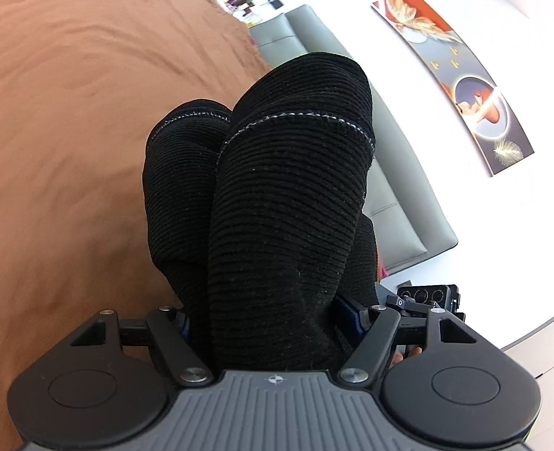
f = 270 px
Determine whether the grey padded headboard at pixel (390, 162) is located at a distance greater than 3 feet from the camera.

yes

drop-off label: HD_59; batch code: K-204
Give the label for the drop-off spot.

The drop-off label is HD_59.

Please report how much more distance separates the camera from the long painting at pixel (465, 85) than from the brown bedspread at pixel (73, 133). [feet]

around 3.7 feet

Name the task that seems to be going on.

Handling or folding a dark garment on a bed

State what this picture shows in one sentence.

A black gripper holds a dark ribbed piece of fabric with light stitching above a bed covered in brown fabric.

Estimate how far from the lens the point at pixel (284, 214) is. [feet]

around 0.3 feet

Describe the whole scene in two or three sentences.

A black gripper in the foreground is holding a bunched-up dark ribbed fabric item over a bed with a brown cover. Behind it are a grey padded headboard and a white wall with a long picture on it. Another black gripper-like device is partly visible at the right.

